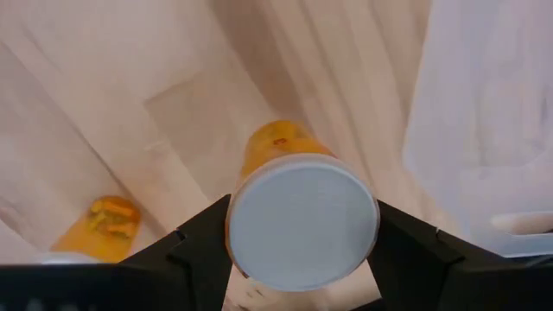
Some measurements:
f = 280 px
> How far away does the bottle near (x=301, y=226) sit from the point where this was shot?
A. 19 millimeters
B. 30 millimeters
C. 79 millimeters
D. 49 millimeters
C.
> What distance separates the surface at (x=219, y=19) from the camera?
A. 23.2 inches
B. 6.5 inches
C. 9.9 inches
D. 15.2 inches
B.
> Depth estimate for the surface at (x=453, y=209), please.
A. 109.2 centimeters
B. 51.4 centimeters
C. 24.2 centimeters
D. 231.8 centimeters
C.
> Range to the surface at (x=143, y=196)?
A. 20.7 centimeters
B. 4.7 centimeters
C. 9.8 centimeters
A.
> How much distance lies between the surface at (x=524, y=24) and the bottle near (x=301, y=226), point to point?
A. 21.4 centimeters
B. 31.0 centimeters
A.
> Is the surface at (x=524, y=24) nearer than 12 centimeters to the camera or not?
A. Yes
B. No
B.
